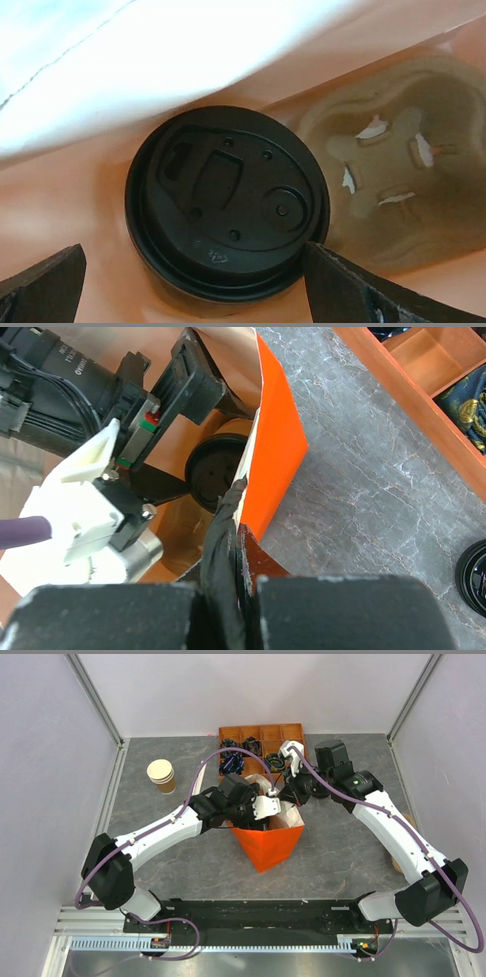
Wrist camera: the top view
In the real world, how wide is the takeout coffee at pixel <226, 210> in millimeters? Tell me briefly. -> About 85 millimetres.
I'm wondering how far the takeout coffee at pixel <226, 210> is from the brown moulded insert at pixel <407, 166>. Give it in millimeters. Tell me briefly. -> 96 millimetres
